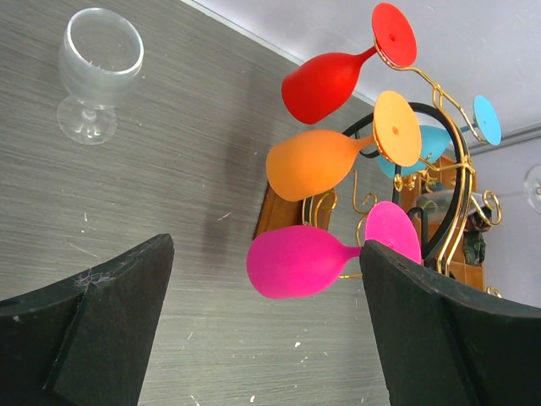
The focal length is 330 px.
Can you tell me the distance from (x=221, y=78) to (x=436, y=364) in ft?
1.765

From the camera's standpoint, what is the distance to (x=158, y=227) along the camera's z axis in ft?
1.473

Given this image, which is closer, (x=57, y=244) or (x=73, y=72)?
(x=73, y=72)

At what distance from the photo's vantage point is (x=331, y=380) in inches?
22.26

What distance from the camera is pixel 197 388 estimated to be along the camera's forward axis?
44.2 centimetres

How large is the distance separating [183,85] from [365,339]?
0.551 meters

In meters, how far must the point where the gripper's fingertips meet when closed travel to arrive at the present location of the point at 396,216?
0.176

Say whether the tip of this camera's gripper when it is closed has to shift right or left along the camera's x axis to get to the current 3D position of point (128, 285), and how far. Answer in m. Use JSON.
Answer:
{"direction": "left", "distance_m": 0.042}

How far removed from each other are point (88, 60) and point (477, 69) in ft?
2.268

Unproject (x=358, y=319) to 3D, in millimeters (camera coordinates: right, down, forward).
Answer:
(166, 216, 624)

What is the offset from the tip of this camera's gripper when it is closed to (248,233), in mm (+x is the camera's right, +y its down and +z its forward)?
(-33, 28, 373)

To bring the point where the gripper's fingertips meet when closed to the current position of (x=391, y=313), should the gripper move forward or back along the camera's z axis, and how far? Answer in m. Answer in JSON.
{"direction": "back", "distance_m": 0.039}

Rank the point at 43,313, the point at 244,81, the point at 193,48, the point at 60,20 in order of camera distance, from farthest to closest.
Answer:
the point at 244,81
the point at 193,48
the point at 60,20
the point at 43,313

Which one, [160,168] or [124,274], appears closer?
[124,274]

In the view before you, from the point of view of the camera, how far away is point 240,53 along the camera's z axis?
0.572m

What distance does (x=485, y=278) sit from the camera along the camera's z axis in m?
0.847

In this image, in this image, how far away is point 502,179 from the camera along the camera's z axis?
86.7cm

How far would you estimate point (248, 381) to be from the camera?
48.3cm

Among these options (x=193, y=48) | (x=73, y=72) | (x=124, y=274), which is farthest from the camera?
(x=193, y=48)

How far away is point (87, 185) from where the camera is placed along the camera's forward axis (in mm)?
409

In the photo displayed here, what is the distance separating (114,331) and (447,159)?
87.4 centimetres

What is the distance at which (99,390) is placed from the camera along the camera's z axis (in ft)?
0.283

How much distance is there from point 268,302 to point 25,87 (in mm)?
431

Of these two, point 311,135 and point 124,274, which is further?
point 311,135

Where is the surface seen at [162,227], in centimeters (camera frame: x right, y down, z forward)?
(-14.7, 3.2, 45.2)

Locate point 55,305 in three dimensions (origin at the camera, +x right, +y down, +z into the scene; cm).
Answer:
(-4.6, 2.1, 6.9)

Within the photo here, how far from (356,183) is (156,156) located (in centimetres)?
39.9
